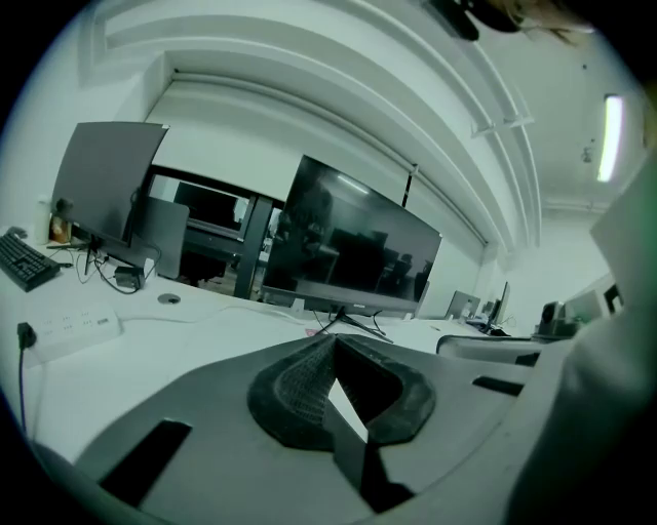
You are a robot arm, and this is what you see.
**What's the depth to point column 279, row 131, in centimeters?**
About 63.5 centimeters.

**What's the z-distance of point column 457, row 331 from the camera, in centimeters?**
About 77.3 centimeters.

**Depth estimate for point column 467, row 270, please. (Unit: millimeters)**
About 1508 millimeters.

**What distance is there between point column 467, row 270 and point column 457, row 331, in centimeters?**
About 117.0 centimeters.

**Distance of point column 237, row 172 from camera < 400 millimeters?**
No.

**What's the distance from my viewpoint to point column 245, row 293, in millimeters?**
About 745 millimeters.

